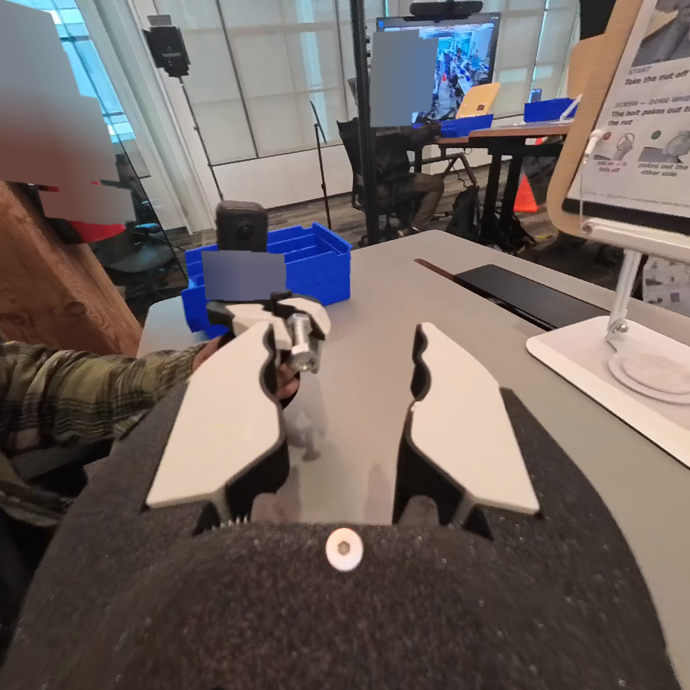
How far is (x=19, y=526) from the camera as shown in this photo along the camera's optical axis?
25.8 cm

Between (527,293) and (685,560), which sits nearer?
(685,560)

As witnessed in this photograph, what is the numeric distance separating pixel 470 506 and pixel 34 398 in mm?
454

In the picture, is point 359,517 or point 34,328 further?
point 34,328

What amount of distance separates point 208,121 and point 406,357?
5.13 metres

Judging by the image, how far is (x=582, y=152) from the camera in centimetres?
31.2

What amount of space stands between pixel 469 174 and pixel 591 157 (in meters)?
4.74

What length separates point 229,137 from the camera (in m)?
4.22

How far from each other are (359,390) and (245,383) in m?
0.29

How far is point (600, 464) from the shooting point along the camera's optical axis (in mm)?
264

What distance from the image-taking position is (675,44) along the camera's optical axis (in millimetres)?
236

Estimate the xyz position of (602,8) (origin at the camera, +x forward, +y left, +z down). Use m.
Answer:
(1.338, -1.176, -1.528)

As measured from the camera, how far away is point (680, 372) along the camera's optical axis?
32.2cm

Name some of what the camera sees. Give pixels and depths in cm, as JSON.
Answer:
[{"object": "table", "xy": [394, 298], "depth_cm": 55.3}]

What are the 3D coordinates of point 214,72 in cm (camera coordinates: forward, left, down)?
(384.0, 167.9, -352.0)

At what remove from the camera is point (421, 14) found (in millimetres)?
3171

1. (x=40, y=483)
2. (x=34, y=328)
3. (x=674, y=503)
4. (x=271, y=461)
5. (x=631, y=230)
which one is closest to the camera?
(x=271, y=461)

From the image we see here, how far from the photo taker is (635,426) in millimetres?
286
